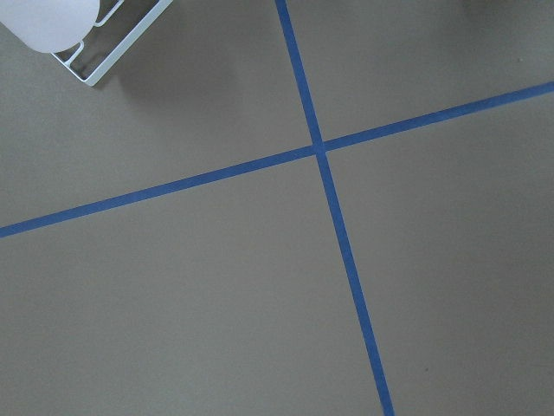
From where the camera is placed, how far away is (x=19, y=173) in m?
0.404

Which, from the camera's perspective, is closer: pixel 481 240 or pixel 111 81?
pixel 481 240

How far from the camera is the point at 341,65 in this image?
1.277 feet

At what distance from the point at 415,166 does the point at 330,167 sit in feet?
0.262

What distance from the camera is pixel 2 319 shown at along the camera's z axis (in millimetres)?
401

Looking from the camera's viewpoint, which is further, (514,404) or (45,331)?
(45,331)

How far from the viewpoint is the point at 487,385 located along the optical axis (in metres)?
0.372

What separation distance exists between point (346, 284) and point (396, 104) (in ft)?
0.585

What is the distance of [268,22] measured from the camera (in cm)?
39.4

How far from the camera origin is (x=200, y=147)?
1.295 ft

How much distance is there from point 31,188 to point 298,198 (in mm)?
267

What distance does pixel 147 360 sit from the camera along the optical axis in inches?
15.40

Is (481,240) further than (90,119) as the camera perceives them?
No

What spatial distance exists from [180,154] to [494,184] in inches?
11.85

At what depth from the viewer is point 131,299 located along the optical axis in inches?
15.51

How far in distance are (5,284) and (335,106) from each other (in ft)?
1.220

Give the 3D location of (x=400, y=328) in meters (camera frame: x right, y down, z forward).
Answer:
(0.115, 0.110, 0.378)

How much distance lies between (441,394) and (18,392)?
1.347ft

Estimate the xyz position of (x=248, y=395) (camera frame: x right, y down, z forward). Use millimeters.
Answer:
(-28, 177, 385)

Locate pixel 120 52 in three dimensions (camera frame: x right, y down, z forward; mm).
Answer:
(-153, -154, 393)

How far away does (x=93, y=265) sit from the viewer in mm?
397
